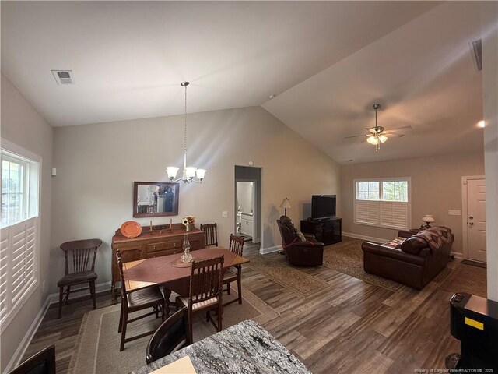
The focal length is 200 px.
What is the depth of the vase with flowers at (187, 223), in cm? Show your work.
Endpoints: (188, 215), (188, 231)
Physical span ≈ 24.4 cm
Span in pixels = 231 - 215 = 16 px
Depth = focal length × physical span / span in pixels = 200 × 24.4 / 16 = 305.0 cm
